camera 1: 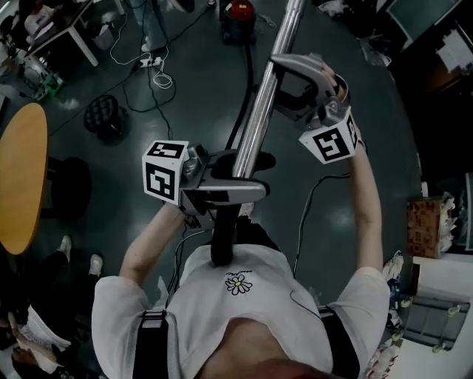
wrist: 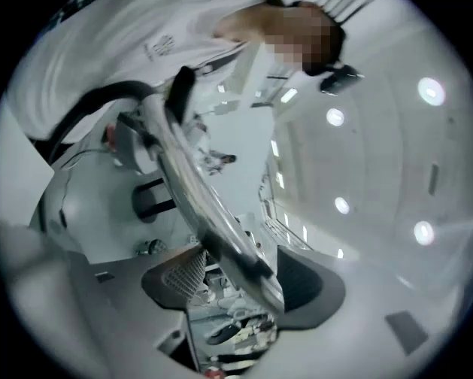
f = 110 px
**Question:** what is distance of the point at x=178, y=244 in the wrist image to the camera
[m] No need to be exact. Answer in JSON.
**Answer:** {"answer_m": 2.0}

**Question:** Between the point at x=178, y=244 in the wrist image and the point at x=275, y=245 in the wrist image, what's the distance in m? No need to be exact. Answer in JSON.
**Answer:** {"answer_m": 4.0}

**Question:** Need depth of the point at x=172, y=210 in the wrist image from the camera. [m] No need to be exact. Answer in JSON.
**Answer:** {"answer_m": 2.3}

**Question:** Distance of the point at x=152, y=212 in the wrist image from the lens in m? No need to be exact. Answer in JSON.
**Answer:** {"answer_m": 1.3}

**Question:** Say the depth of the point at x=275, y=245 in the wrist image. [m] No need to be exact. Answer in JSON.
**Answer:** {"answer_m": 4.6}

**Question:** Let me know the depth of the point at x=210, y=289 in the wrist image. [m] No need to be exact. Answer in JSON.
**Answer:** {"answer_m": 2.4}

